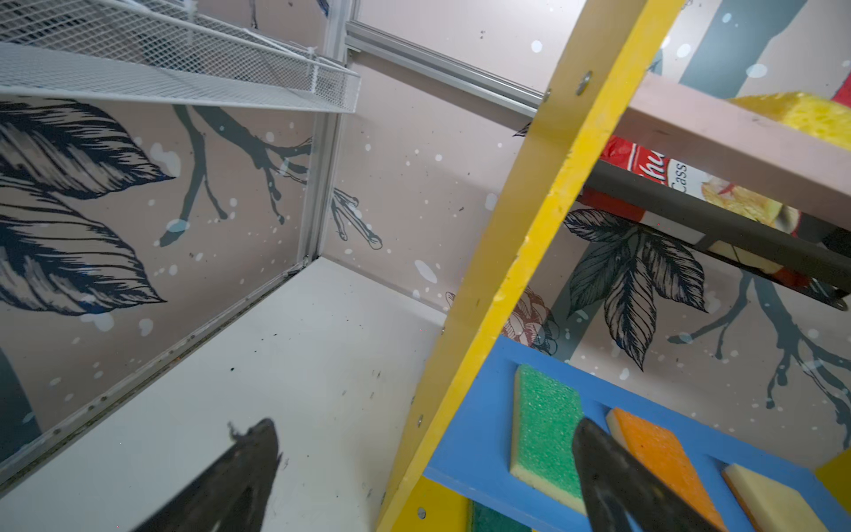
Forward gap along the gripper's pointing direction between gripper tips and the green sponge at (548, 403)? approximately 14.9 centimeters
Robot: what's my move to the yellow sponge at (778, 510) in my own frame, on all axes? 34.2 centimeters to the right; 24.2 centimeters down; 8.9 centimeters forward
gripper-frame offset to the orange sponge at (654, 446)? 23.6 centimeters to the right; 20.6 centimeters down; 12.7 centimeters forward
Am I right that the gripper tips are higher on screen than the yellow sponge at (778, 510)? yes
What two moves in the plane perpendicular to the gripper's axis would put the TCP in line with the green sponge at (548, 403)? 13.0 centimeters to the right; 17.2 centimeters down
